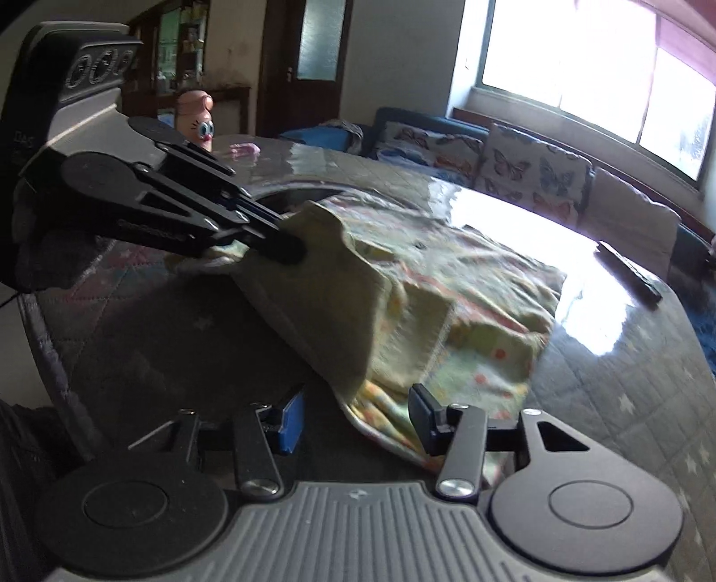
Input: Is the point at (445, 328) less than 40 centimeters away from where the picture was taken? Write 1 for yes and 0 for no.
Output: 1
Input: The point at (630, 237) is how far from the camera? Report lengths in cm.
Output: The depth is 129.1 centimeters.
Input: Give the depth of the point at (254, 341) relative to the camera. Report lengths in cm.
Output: Close to 23.1 centimeters.
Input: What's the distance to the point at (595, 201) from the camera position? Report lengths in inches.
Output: Looks like 54.4 inches.
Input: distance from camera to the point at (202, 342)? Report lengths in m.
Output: Somewhere near 0.223 meters.
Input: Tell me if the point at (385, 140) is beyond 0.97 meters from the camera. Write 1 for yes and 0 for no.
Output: 1
